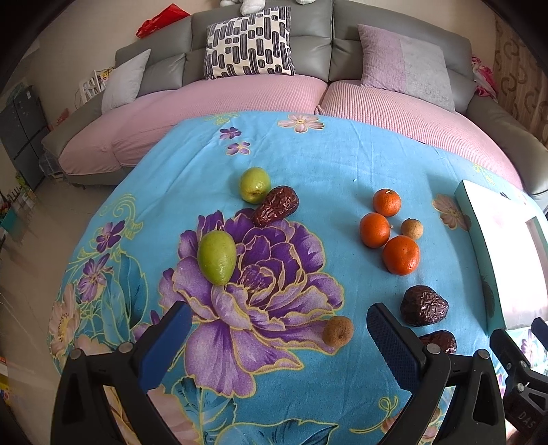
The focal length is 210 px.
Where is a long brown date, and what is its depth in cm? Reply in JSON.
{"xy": [275, 209], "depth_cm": 21.2}
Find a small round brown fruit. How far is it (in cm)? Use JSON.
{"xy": [412, 228], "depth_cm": 19.5}
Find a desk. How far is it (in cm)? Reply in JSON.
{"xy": [343, 164], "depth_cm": 28.4}
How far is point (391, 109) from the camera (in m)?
0.42
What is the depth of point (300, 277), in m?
0.19
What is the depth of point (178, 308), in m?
0.09
